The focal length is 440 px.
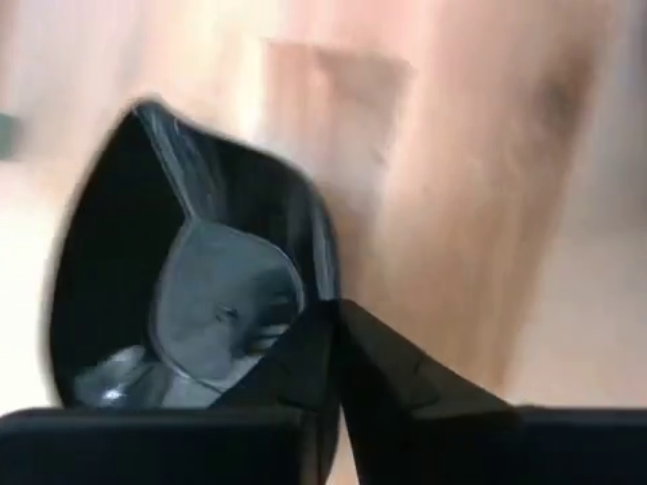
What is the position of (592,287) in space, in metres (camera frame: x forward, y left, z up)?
(0.113, -0.067, -0.011)

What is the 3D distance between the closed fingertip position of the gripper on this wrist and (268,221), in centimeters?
3.3

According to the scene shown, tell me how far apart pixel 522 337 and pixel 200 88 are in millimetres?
114

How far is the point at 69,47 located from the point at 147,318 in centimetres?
9.3

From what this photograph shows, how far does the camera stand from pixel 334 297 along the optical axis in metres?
0.12

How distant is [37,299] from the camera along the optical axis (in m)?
0.14

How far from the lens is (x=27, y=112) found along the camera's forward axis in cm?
14.0

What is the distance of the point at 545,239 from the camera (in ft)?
0.38

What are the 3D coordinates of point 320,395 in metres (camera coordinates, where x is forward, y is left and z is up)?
(0.062, 0.001, -0.022)

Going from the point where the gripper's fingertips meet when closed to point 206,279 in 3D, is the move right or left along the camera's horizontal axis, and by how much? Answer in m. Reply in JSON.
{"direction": "left", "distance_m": 0.036}

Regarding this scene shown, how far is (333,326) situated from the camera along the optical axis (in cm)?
9.2

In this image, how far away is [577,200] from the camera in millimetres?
113

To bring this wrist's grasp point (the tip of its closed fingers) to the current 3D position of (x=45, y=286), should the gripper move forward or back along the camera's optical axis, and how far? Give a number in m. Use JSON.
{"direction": "forward", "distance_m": 0.029}

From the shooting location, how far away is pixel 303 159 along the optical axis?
125 mm

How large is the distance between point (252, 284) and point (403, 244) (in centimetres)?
4.3

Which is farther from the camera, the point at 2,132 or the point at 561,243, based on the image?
the point at 2,132

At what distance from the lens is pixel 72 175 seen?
137 mm

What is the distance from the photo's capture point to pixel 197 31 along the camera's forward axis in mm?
130

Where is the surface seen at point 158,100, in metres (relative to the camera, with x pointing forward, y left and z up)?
(0.132, 0.051, 0.044)

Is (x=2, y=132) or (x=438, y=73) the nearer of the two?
(x=438, y=73)

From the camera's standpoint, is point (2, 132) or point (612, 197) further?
point (2, 132)

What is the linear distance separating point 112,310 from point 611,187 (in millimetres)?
137

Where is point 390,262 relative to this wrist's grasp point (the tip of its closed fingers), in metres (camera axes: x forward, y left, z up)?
(0.011, -0.015, 0.015)

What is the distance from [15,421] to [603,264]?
4.85 inches

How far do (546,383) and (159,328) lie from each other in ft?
0.34
